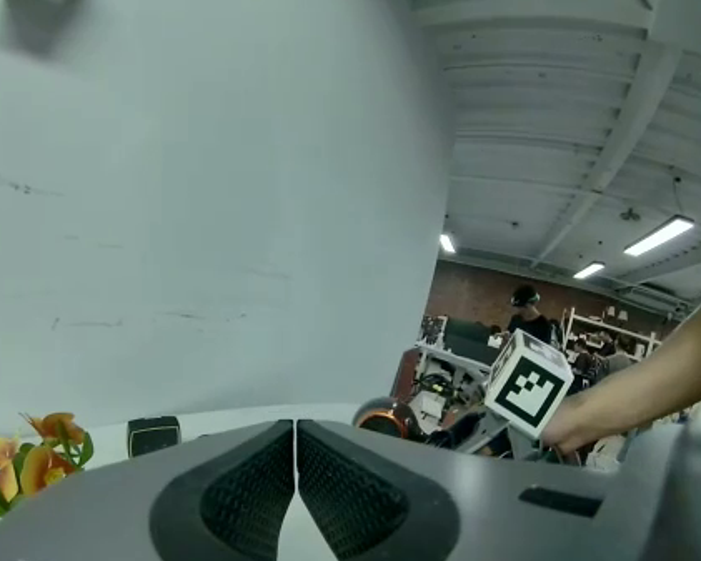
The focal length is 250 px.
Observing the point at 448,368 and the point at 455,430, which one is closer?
the point at 455,430

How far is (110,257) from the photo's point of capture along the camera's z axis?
0.690ft

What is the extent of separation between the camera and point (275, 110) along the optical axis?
0.387 m

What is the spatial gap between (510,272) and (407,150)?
5.136m

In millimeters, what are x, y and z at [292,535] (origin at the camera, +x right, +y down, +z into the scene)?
(-48, 275, 190)

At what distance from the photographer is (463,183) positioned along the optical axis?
9.675ft

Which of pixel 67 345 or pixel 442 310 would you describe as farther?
pixel 442 310

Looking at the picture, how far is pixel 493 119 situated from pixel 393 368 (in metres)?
1.994

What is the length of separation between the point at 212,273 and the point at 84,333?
0.649 ft

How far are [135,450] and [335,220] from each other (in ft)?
1.911

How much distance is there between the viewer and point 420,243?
132.0 centimetres

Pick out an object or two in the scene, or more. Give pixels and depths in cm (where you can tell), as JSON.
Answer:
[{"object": "hair dryer", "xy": [382, 415]}, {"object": "small dark box", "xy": [157, 436], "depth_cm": 19.9}]

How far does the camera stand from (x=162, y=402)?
289 mm

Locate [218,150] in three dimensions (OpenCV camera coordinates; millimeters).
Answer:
(-182, -195, 314)

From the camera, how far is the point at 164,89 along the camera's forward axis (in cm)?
22.2

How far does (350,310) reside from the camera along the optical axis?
0.772m

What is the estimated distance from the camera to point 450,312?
17.648 ft

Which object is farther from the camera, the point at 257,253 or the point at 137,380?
the point at 257,253
